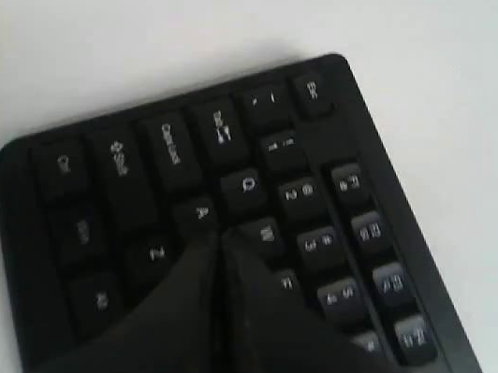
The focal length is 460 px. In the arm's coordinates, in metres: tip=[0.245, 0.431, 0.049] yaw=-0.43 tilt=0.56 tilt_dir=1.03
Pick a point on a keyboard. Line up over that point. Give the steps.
Keyboard: at (272, 154)
Going straight down, the gripper lands at: (202, 276)
Gap right in the image ≈ 0.023 m
Gap up in the image ≈ 0.045 m
Image right, in the arm's axes = (cos(yaw), sin(yaw)) = (cos(-0.43), sin(-0.43)) = (0.909, -0.417)
Image up, in the arm's axes = (-sin(yaw), cos(yaw)) = (0.417, 0.909)
Move = gap right × image right + gap up × image up = 0.023 × (0.909, -0.417) + 0.045 × (0.417, 0.909) = (0.040, 0.031) m
Goal = tip + move = (0.245, 0.431) + (0.040, 0.031) = (0.285, 0.462) m
Distance to move = √(0.040² + 0.031²) = 0.051 m
Lined up already (within 0.02 m)? 0.051 ≥ 0.02, so no
